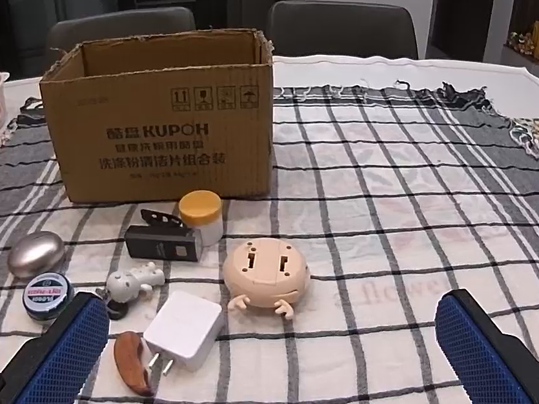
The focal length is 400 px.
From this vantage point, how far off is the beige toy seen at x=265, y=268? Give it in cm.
30.5 centimetres
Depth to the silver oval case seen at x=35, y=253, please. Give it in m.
0.321 metres
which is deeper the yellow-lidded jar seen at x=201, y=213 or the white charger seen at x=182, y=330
the yellow-lidded jar
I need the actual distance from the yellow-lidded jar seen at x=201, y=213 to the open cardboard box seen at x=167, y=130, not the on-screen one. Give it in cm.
8.7 centimetres
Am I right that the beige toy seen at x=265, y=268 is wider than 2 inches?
yes
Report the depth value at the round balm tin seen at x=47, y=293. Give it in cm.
29.3 centimetres
